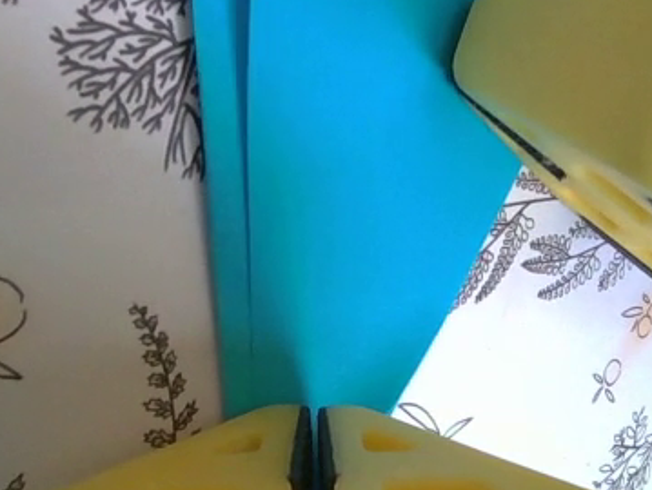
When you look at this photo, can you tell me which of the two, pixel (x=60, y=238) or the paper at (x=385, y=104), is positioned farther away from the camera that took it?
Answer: The paper at (x=385, y=104)
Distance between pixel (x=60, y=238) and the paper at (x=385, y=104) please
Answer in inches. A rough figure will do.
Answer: 2 inches
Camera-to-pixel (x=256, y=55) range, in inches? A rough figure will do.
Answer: 3 inches
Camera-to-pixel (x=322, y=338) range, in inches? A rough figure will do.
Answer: 4 inches
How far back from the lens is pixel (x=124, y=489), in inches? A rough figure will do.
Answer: 3 inches
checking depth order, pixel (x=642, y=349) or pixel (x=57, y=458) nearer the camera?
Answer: Pixel (x=57, y=458)
